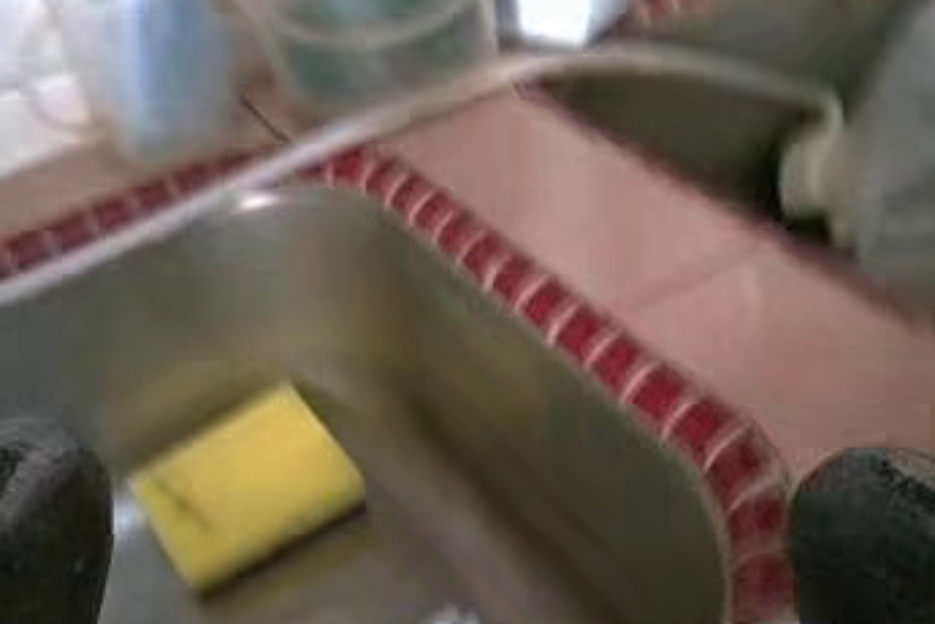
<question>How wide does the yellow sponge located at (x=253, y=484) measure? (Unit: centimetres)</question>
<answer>9.0 centimetres</answer>
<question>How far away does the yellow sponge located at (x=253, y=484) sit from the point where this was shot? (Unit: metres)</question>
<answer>0.498 metres</answer>
